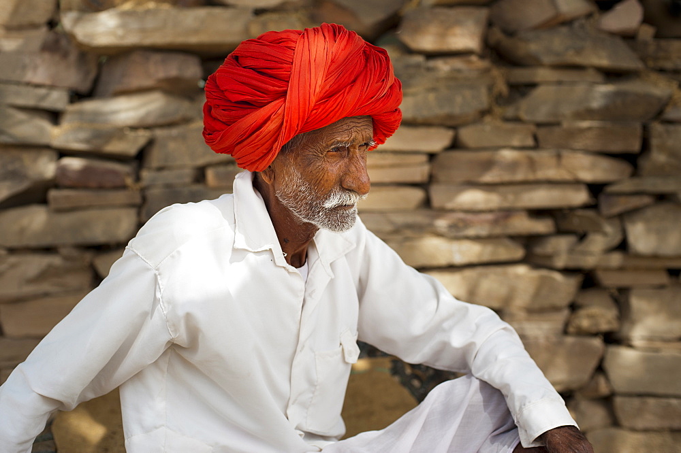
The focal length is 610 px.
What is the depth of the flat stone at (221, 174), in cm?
315.2
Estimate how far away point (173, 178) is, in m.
3.168
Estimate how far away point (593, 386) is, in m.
3.488
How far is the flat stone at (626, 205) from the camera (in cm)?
335.7
